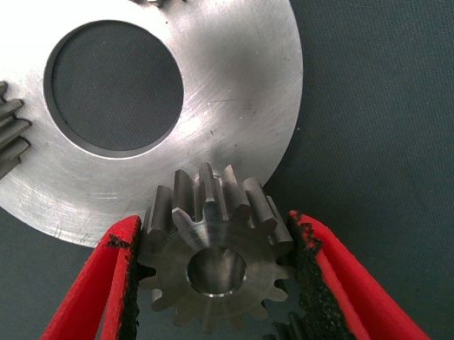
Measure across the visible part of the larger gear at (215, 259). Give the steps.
Real size ≈ 4.3 cm
Opposite edges: (210, 331), (222, 174)
Apparent size = √((222 - 210)² + (331 - 174)²) = 157 px
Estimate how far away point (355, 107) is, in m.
0.13
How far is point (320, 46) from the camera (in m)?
0.12
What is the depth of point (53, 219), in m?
0.14
